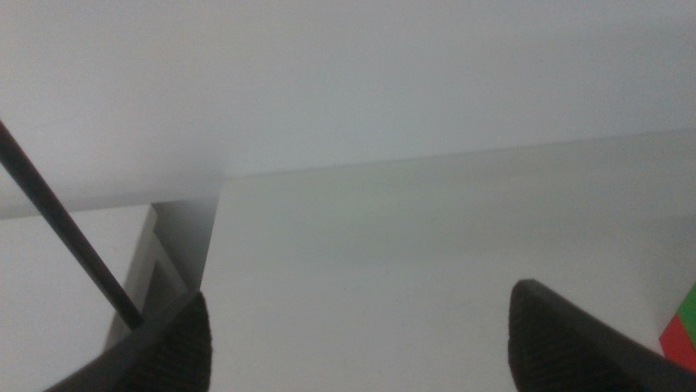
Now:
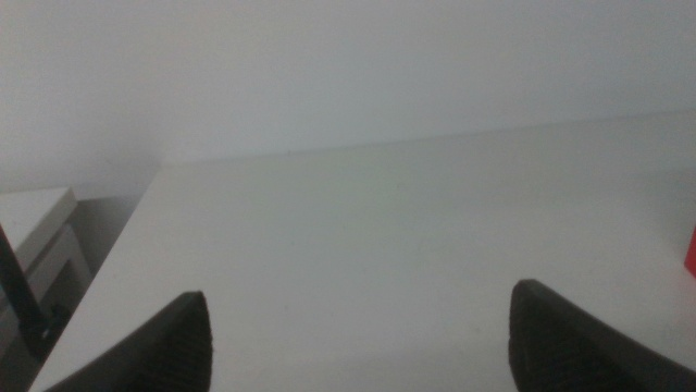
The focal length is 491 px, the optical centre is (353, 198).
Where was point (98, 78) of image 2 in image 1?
[165, 119]
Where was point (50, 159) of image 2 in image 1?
[129, 178]
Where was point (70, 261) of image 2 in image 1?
[158, 264]
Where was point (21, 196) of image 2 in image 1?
[110, 214]
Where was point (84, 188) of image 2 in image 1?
[159, 198]
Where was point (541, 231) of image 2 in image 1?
[551, 291]
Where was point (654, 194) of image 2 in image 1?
[654, 250]
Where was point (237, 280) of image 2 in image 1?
[307, 331]
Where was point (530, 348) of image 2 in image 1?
on the gripper
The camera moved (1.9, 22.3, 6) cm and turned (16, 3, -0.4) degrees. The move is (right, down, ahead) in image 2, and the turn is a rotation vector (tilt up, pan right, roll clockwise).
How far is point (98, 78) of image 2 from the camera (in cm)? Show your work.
Same point in image 1: (165, 119)
Lens distortion: small
Without the rotation = (165, 119) rotated by (-16, -3, 0.4) degrees = (136, 255)
Parallax in y = 255 - 78 = 177 px
Pixels from centre = 255 - 198 = 57 px
Depth = (focal length * move down - pixels from centre * move ahead) / parallax = (491 * 22.3 - 57 * 6) / 177 = (10949.3 - 342) / 177 = 10607.3 / 177 = 59.9 cm
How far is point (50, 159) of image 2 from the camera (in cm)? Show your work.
Same point in image 1: (129, 178)
Lens distortion: small
Without the rotation = (129, 178) rotated by (-16, -3, 0.4) degrees = (90, 317)
Parallax in y = 317 - 159 = 158 px
Pixels from centre = 317 - 198 = 119 px
Depth = (focal length * move down - pixels from centre * move ahead) / parallax = (491 * 22.3 - 119 * 6) / 158 = (10949.3 - 714) / 158 = 10235.3 / 158 = 64.8 cm
